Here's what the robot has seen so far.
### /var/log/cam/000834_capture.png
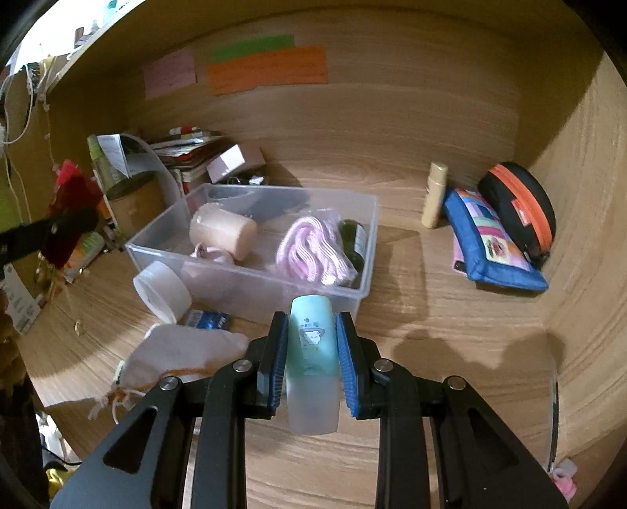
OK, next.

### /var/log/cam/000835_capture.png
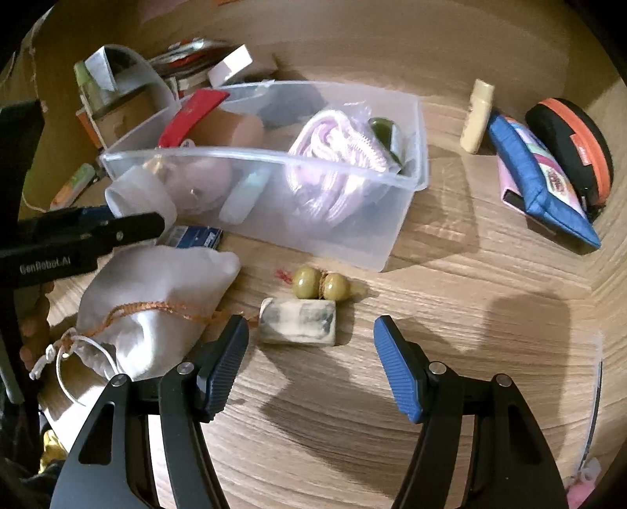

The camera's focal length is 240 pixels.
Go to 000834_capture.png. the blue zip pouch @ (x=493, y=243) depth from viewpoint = 21.0 cm
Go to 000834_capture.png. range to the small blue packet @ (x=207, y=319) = 22.4 cm
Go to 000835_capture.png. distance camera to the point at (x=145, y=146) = 18.6 cm
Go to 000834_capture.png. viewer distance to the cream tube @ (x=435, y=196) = 30.6 cm
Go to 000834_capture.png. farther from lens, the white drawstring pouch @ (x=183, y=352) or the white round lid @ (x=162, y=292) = the white round lid
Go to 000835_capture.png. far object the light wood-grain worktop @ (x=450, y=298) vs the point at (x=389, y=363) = the light wood-grain worktop @ (x=450, y=298)
